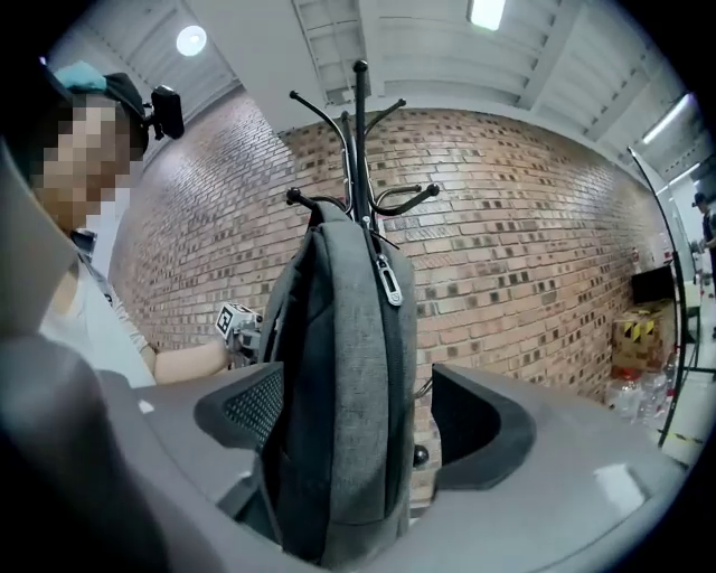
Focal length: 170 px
<question>What's the distance to the spot at pixel <463, 339> from the camera position?
1. 113.5 cm
2. 58.3 cm</question>
<answer>2.</answer>
<question>I'm trying to figure out if the spot at pixel <235, 329> or the spot at pixel <255, 252> is closer to the camera. Which?
1. the spot at pixel <235, 329>
2. the spot at pixel <255, 252></question>
<answer>1.</answer>
<question>Which is closer to where the photo was taken from, the spot at pixel <332, 175> or the spot at pixel <427, 337>?
1. the spot at pixel <332, 175>
2. the spot at pixel <427, 337></question>
<answer>2.</answer>
